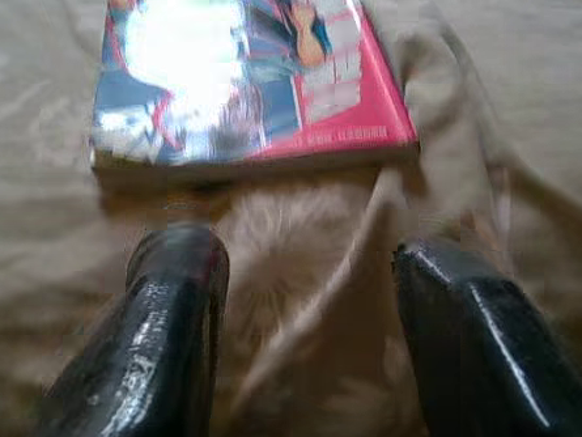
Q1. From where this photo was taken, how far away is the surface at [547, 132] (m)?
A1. 0.240 metres

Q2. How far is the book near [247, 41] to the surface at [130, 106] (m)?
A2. 0.068 metres

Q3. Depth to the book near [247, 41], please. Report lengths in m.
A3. 0.251 metres

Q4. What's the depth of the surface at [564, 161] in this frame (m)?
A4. 0.231 metres

